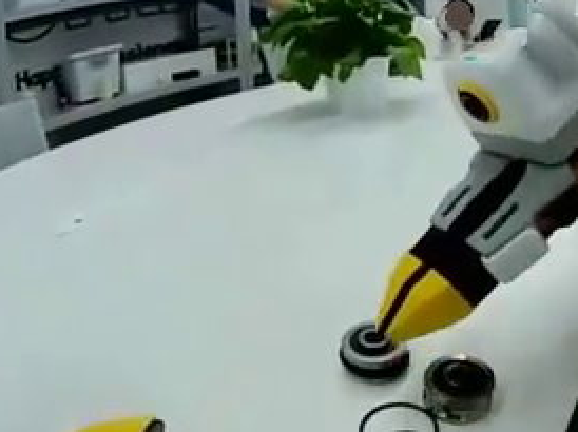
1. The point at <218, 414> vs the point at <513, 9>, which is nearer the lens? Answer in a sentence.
Comparing the point at <218, 414> with the point at <513, 9>, the nearer to the camera is the point at <218, 414>.
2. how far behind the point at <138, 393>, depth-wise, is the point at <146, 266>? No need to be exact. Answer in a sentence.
The camera's distance to the point at <146, 266> is greater than its distance to the point at <138, 393> by 16 centimetres.
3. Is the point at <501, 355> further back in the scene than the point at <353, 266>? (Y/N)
N
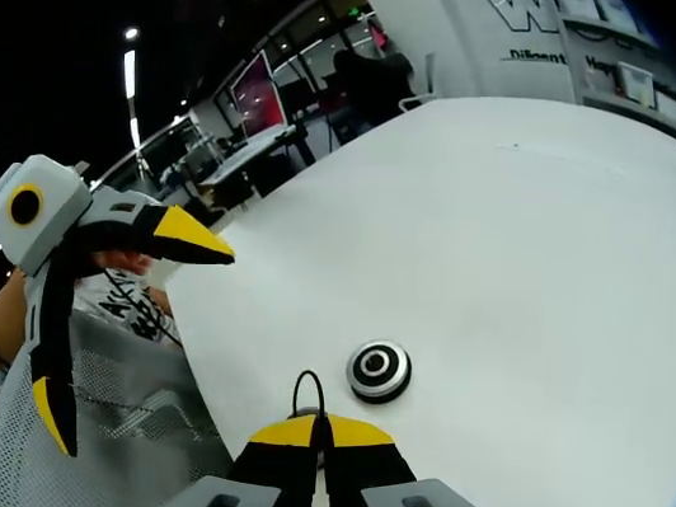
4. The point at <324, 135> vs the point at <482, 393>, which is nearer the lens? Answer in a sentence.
Comparing the point at <324, 135> with the point at <482, 393>, the nearer to the camera is the point at <482, 393>.
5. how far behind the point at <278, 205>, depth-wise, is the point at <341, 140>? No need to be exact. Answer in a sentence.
The camera's distance to the point at <341, 140> is greater than its distance to the point at <278, 205> by 144 centimetres.
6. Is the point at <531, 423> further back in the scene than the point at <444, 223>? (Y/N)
N
